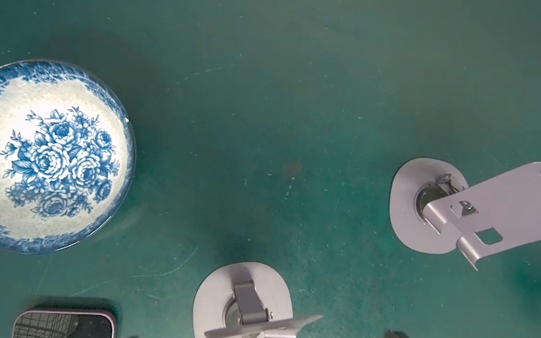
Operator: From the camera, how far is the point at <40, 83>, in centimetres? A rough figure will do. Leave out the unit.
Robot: 22
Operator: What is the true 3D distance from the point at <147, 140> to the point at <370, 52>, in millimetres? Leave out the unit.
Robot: 222
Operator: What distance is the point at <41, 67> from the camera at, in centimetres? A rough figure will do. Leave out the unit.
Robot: 21
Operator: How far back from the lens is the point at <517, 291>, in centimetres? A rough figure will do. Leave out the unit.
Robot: 31
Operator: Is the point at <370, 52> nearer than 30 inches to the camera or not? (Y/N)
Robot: Y
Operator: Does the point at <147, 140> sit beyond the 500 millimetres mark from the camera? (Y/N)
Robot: N
